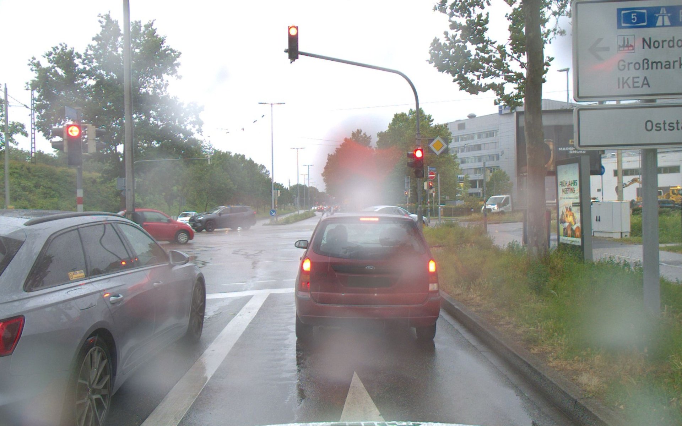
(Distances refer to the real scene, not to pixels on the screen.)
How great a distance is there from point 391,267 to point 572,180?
2622 millimetres

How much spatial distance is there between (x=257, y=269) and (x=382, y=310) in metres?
1.38

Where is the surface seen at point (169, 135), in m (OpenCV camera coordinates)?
(-19.69, -7.83, 63.91)

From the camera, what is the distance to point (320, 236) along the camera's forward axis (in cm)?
617

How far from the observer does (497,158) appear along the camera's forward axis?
7151 millimetres

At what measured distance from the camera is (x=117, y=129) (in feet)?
192

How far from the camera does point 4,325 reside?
9.41ft

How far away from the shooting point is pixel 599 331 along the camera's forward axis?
583 centimetres

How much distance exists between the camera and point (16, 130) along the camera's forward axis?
45.3 metres

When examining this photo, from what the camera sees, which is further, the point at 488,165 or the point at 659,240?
the point at 659,240

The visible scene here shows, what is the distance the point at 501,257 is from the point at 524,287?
11.7 feet

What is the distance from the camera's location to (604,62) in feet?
22.2

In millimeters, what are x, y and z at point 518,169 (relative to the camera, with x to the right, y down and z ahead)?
(2119, -466, 7065)

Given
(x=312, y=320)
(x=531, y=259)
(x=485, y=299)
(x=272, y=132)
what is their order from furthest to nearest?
(x=272, y=132) > (x=531, y=259) > (x=485, y=299) > (x=312, y=320)

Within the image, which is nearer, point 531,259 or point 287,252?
point 287,252

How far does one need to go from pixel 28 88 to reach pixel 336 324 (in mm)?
62826

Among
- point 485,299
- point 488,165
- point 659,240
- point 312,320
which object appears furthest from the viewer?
point 659,240

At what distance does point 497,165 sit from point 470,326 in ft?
6.64

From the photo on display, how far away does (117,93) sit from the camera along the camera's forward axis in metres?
59.1

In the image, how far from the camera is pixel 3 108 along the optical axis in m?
46.0

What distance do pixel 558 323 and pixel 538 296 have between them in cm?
134

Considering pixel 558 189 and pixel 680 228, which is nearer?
pixel 558 189

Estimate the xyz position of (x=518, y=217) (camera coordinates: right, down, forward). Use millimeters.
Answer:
(2119, 96, 7057)
